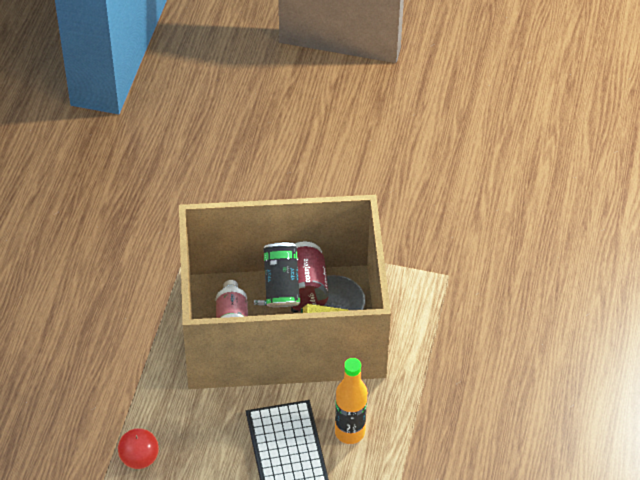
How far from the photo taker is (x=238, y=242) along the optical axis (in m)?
3.640

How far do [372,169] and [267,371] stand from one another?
148.7 centimetres

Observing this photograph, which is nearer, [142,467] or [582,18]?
[142,467]

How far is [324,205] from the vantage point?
3.568 m

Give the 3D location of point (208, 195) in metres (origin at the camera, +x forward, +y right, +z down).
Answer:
(4.836, -0.306, -0.122)

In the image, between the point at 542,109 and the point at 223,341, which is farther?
the point at 542,109

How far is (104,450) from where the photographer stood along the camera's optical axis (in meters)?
4.322

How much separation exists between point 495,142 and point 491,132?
1.53 inches

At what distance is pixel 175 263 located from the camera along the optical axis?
15.377 ft

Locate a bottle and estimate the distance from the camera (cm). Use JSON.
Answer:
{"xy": [351, 405], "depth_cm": 335.2}

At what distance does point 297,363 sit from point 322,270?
20.7 centimetres

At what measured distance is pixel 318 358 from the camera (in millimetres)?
3486

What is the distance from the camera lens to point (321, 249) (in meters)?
3.679

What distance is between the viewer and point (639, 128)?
16.422 feet

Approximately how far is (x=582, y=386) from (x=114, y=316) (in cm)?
121.7

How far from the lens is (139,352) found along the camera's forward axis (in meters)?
4.506

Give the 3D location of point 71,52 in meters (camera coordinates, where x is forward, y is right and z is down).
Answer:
(4.858, -0.686, -0.518)

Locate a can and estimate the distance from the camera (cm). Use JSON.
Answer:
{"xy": [281, 275], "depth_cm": 347.8}

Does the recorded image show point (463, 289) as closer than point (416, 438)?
No
